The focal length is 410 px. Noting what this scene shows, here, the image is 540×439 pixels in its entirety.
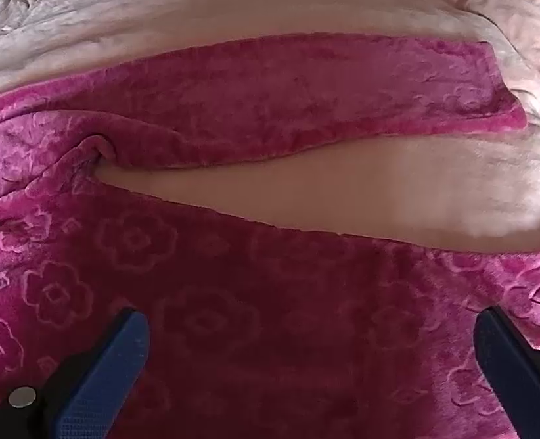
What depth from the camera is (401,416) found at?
28.3 centimetres

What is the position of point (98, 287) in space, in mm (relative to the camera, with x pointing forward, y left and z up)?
(361, 164, -66)

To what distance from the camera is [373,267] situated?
1.132 feet

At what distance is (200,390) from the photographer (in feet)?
1.012

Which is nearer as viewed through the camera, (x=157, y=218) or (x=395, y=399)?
(x=395, y=399)

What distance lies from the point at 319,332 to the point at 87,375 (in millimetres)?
259

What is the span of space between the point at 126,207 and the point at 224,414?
22.4 cm

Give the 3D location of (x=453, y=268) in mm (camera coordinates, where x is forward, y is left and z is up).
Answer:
(338, -165, -46)

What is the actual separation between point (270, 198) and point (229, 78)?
0.194 meters

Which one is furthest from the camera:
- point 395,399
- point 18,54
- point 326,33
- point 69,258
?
point 18,54

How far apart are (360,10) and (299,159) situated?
338 millimetres

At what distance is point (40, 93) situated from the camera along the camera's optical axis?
52.7cm

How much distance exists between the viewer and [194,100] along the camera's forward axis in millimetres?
482

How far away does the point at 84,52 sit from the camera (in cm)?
59.0

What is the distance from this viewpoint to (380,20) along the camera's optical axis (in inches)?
22.28

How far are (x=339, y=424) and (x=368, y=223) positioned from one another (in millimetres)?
189

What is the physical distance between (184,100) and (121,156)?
11.5 cm

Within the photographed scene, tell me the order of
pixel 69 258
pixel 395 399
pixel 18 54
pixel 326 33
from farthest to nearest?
pixel 18 54, pixel 326 33, pixel 69 258, pixel 395 399

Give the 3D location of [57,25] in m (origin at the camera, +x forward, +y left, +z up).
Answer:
(0.798, 0.524, 0.451)

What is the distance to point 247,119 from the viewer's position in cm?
45.0

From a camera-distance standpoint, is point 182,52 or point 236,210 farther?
point 182,52

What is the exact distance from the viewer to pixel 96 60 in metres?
0.574
